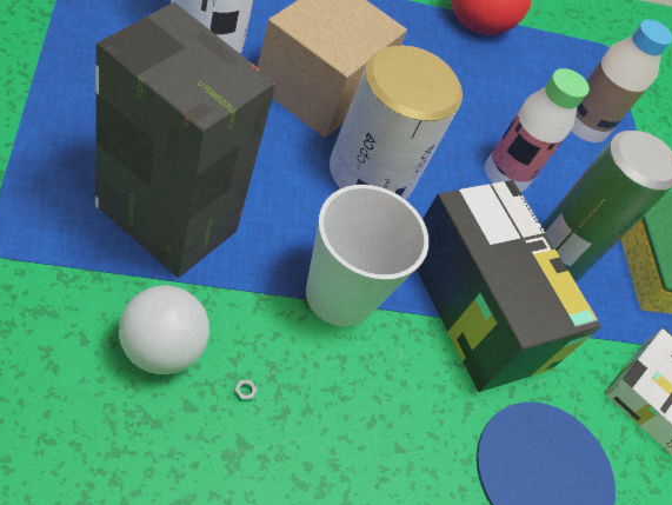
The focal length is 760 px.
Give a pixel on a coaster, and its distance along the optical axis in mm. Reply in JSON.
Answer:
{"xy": [545, 474], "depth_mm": 525}

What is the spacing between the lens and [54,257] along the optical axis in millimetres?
522

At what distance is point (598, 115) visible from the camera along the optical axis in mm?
717

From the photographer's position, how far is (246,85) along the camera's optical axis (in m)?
0.443

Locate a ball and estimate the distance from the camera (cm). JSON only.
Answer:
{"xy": [164, 330], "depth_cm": 45.5}

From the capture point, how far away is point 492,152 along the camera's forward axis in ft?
2.217

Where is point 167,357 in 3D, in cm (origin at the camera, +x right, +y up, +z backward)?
(-10.3, -6.4, -46.0)

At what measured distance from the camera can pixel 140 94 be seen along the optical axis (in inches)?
17.07

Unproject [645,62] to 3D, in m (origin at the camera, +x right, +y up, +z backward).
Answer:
(0.267, 0.163, -0.672)

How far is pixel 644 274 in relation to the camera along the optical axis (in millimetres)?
637

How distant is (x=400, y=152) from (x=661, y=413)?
268 millimetres

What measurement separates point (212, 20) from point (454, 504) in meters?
0.415

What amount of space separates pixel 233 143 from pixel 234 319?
135mm

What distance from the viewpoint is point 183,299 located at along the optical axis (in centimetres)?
47.0

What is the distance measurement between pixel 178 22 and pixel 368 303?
214mm

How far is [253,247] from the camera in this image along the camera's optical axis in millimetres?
570
